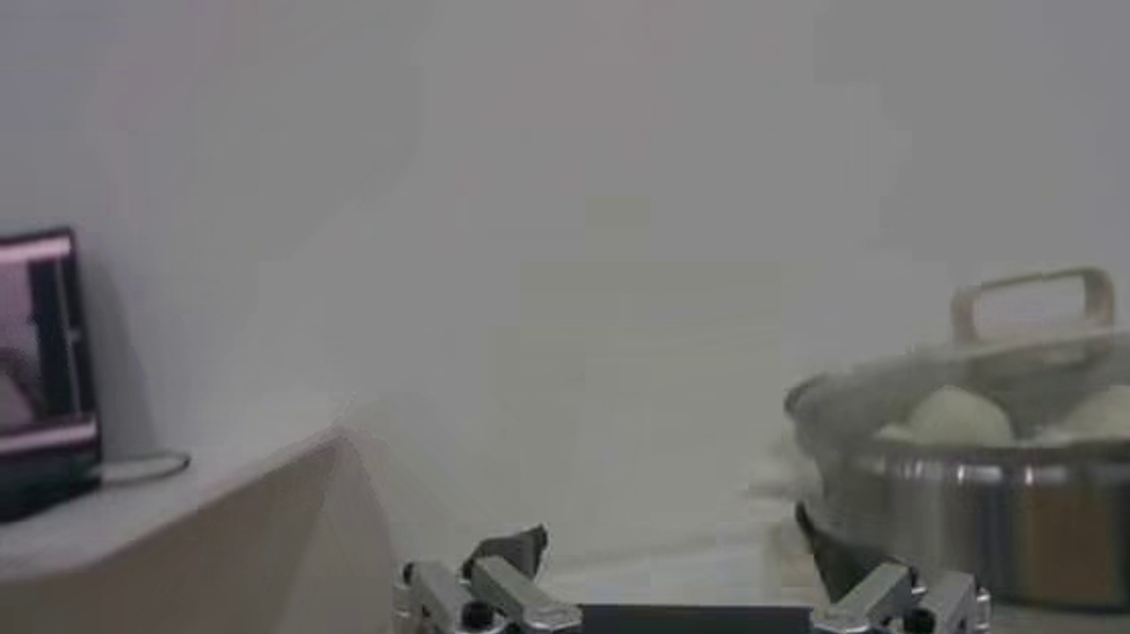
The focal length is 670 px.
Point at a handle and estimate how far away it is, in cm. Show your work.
Location: (1096, 282)
Edge pixels: (953, 318), (1115, 296)
Size in pixels = sqrt((1115 - 953)**2 + (318 - 296)**2) = 163 px
Actual size ~ 16.6 cm
Distance from the camera = focal length * actual size / size in pixels = 670 * 16.6 / 163 = 68.2 cm
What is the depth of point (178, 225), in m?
0.722
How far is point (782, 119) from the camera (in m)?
0.681
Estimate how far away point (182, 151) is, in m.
0.709
